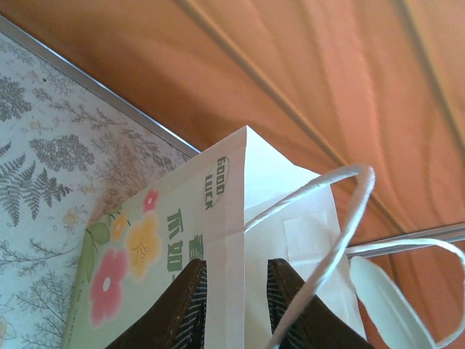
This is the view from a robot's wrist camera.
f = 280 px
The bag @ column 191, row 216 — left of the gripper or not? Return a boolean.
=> True
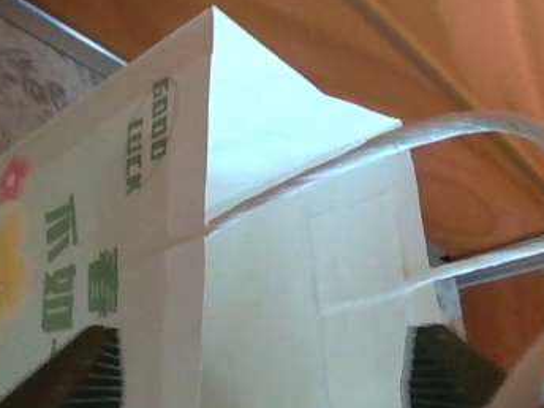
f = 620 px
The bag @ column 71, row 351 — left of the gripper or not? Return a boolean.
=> True
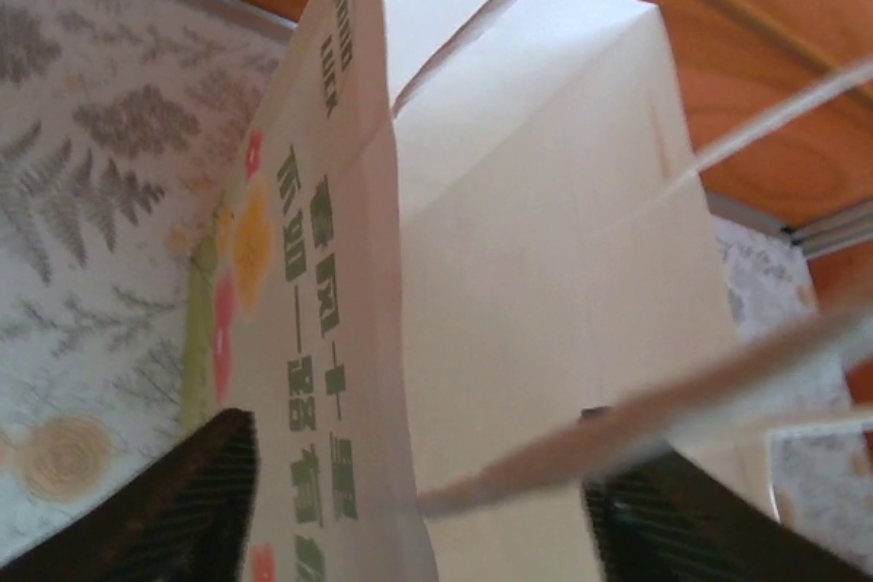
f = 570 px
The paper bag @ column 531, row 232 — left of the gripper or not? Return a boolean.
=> False
